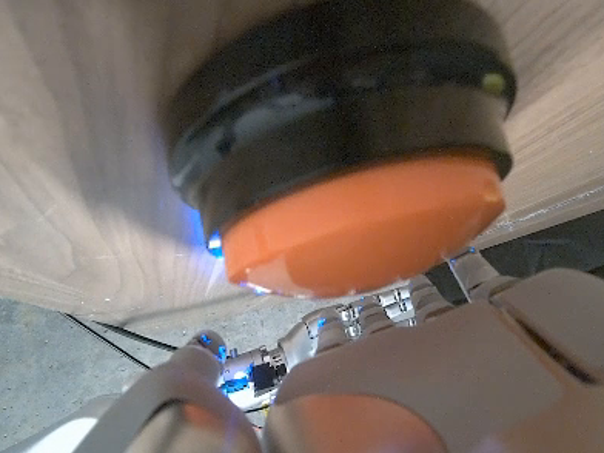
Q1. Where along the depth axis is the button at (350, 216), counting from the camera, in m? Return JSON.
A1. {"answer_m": 0.060}

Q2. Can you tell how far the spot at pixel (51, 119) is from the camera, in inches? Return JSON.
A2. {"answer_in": 2.9}

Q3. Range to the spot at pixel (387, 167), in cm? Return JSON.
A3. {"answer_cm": 6.0}

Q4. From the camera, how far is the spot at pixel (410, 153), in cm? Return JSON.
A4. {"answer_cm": 5.9}

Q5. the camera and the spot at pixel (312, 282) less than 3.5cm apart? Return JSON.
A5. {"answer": false}

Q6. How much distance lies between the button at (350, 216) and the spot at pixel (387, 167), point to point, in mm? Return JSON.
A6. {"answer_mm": 10}

